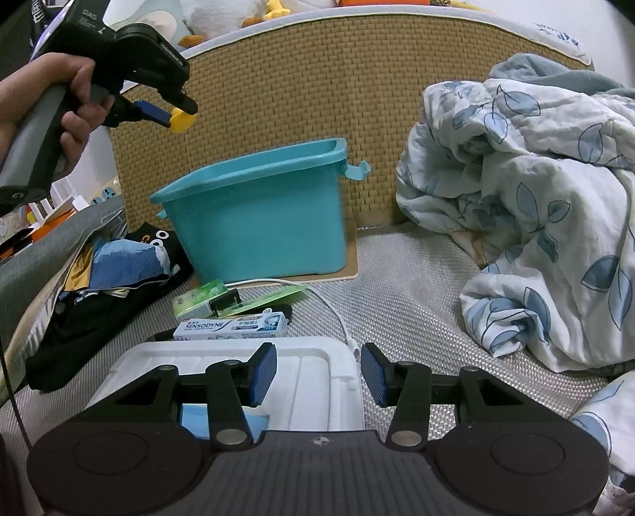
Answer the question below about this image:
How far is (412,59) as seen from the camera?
15.88 inches

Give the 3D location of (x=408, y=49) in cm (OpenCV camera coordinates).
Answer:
(16.5, -42.3, 39.4)

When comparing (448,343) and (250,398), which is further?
(448,343)

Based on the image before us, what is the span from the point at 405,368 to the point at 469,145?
284 millimetres

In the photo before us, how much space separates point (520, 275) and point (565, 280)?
0.046 meters

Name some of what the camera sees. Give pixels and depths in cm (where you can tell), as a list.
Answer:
- duck [181,119]: 25.7 cm
- white lidded box [310,357]: 24.5 cm
- Sensodyne toothpaste box [234,325]: 28.3 cm
- green packet [203,295]: 34.4 cm
- rumpled duvet [536,198]: 19.3 cm
- white cable [333,313]

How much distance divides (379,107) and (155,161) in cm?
46.1

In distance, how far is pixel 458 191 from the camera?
0.321 m

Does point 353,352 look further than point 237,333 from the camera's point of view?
No

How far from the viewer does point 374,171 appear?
1.594ft

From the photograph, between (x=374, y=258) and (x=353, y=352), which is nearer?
(x=353, y=352)

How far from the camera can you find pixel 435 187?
0.357 meters

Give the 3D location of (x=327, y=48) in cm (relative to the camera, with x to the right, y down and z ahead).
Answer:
(1.9, -41.9, 41.0)

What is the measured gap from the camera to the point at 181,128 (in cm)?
26.7

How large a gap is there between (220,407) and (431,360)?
0.201m

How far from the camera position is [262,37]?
404mm

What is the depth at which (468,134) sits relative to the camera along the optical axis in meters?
0.240

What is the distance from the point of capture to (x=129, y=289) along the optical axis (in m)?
0.399
